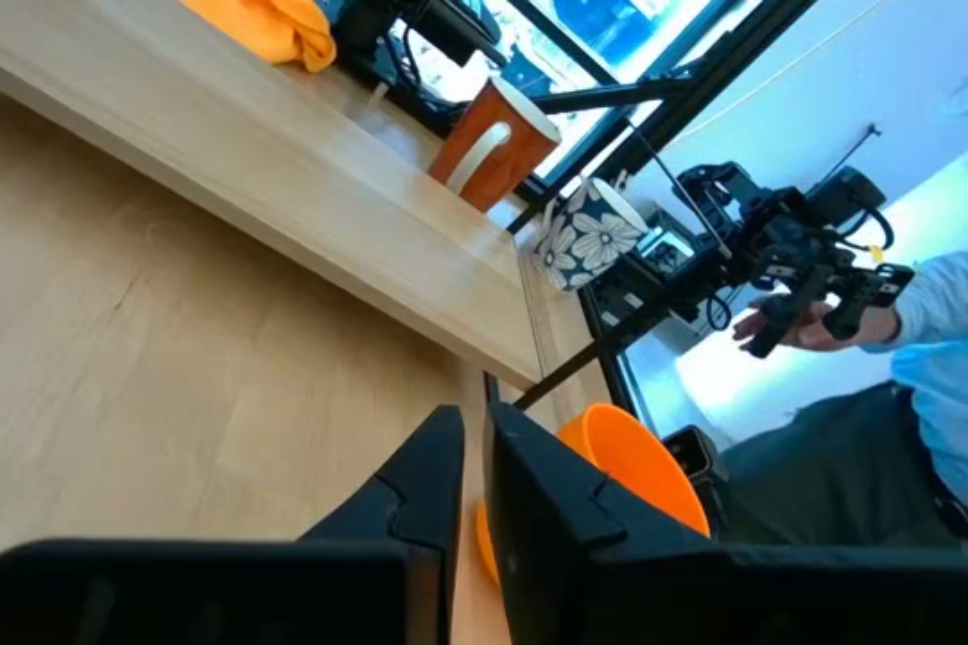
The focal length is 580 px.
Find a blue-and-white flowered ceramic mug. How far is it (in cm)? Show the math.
Position in the image: (592, 224)
Opposite edges: (538, 269), (623, 198)
Apparent span = sqrt((623 - 538)^2 + (269 - 198)^2) = 111 px
True span ≈ 11.5 cm
Distance from the camera = focal length * true span / apparent span = 580 * 11.5 / 111 = 60.1 cm
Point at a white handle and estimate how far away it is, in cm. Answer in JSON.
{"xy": [497, 135], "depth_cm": 52.4}
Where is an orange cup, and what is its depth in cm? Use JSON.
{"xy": [605, 432], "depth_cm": 31.2}
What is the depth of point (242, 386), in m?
0.281
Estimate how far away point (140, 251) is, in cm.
29.6
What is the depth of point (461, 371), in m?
0.413
